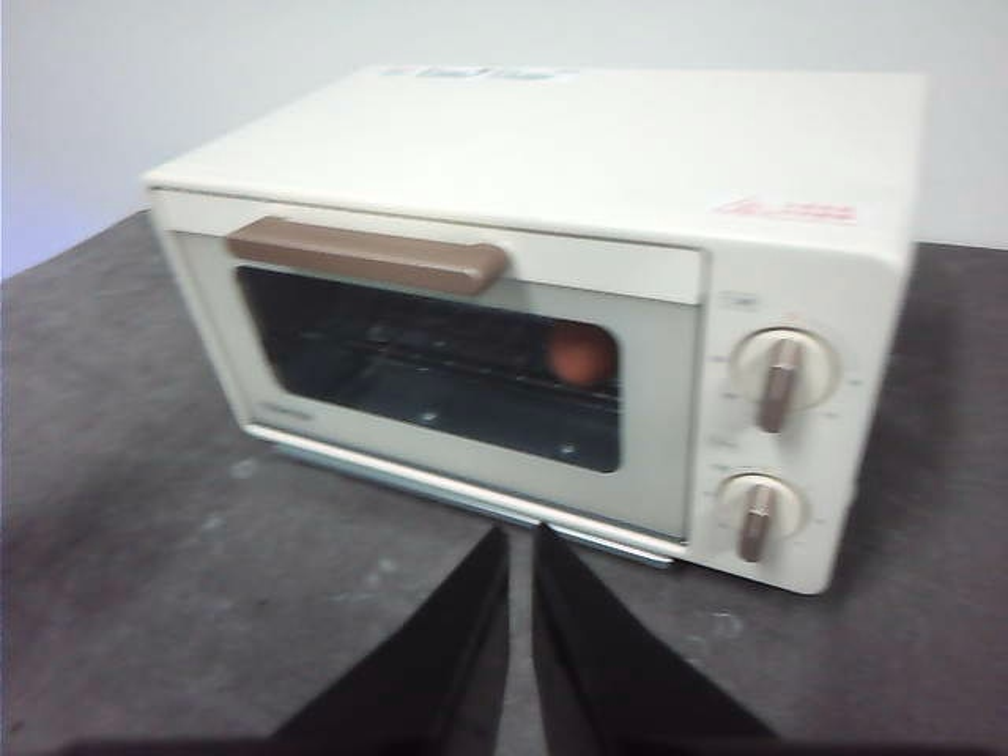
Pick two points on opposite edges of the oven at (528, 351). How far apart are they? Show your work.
Real span ≈ 27.4 cm
Edge pixels: (523, 522), (537, 70)
Span in pixels = √((537 - 523)² + (522 - 70)²) = 452 px
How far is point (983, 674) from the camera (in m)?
0.32
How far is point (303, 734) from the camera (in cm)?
6.7
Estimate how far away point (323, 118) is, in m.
0.41
